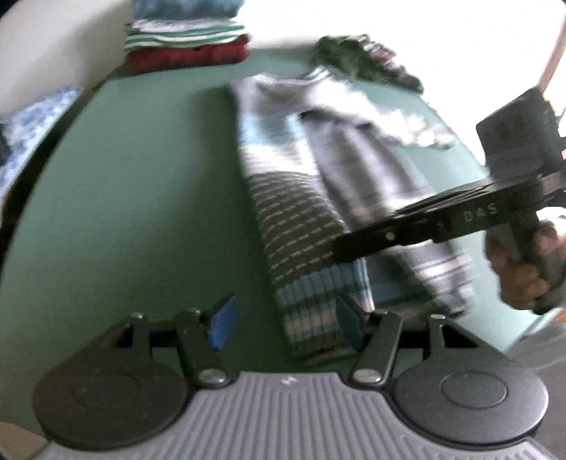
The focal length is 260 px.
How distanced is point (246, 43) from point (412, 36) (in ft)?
1.788

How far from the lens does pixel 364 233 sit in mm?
161

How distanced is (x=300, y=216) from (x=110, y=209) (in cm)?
20.2

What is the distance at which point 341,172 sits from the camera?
0.287m

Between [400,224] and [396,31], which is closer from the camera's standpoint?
[400,224]

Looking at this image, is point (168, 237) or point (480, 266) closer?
point (168, 237)

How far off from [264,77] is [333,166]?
0.920 feet

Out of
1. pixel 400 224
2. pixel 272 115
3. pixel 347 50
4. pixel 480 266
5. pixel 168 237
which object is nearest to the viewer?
pixel 400 224

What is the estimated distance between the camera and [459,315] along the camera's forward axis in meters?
0.215

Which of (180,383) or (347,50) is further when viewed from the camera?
(347,50)

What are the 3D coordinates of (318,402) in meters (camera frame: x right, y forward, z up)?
(0.006, 0.049, -0.037)

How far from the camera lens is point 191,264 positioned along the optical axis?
8.47 inches

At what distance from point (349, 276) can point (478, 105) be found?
3.948ft

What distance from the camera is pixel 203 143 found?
31.2 cm

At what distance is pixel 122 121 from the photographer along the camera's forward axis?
1.075 feet

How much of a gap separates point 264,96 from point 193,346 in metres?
0.391

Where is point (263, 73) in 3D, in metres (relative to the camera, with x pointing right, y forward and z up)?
(-0.059, 0.474, 0.337)

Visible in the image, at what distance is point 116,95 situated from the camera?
14.90 inches

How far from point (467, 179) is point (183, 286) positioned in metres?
0.445

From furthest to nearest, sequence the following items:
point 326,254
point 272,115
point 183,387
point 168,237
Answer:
1. point 272,115
2. point 168,237
3. point 326,254
4. point 183,387

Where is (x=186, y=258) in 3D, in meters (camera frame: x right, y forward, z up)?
(-0.092, 0.218, -0.020)

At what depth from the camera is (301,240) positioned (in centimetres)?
20.1

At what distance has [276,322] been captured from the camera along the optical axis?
0.649ft
